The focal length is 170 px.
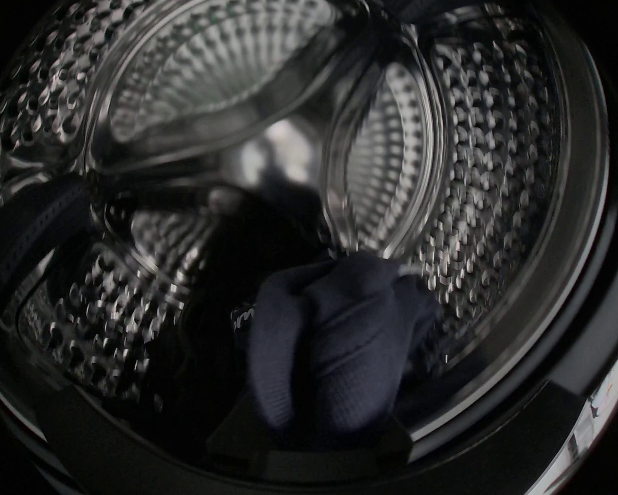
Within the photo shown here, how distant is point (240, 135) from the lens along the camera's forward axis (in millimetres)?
131

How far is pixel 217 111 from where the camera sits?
0.387ft

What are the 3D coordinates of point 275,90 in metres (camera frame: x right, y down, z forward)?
(-0.029, -0.136, 0.116)

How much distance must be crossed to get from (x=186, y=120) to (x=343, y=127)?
5.84 inches

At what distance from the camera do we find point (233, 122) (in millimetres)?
125

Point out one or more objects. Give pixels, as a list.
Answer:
- drum (339, 340)

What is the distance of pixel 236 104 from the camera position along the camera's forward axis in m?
0.118

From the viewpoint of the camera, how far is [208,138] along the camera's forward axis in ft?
0.420

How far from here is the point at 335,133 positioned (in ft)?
0.474

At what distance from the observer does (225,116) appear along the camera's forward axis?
122 mm

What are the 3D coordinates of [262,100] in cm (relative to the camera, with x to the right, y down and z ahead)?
(-4.0, -12.9, 12.0)

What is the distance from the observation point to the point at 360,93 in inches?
5.14
